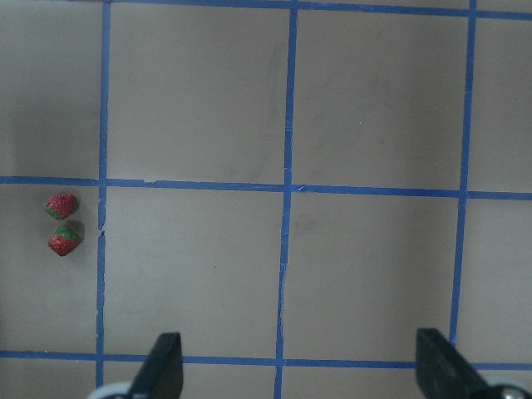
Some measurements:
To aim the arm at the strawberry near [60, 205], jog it 0.27 m to the left and 0.02 m up.
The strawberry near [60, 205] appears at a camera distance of 0.48 m.
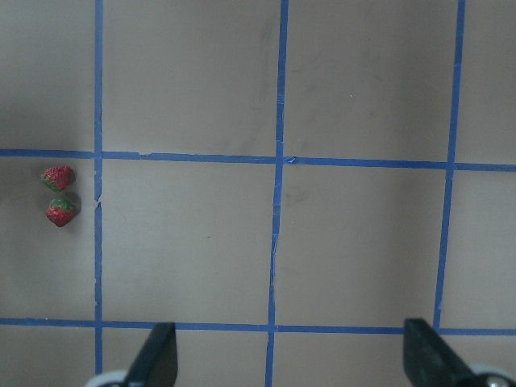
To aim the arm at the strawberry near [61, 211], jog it 0.27 m to the left and 0.00 m up.
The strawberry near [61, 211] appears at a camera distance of 0.48 m.
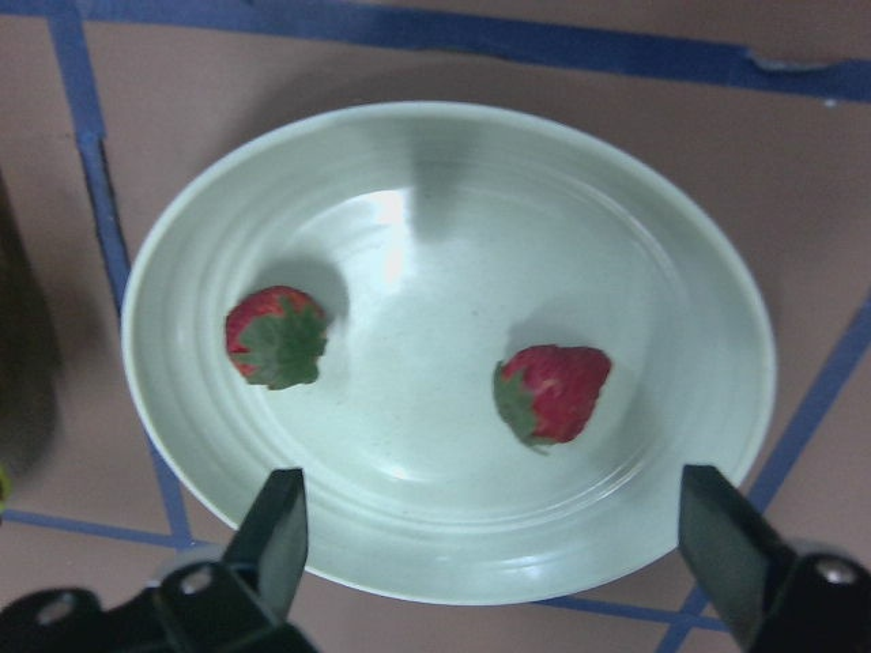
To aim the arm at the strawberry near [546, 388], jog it 0.02 m to the right and 0.01 m up.
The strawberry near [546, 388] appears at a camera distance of 0.19 m.
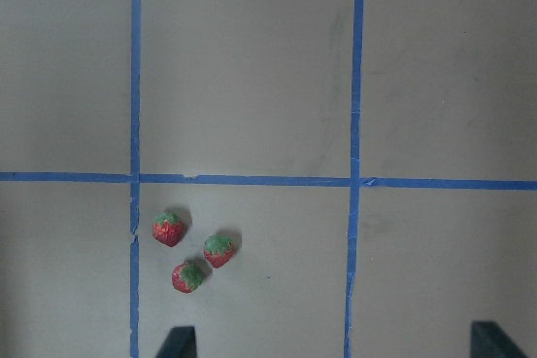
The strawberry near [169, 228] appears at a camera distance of 0.48 m.
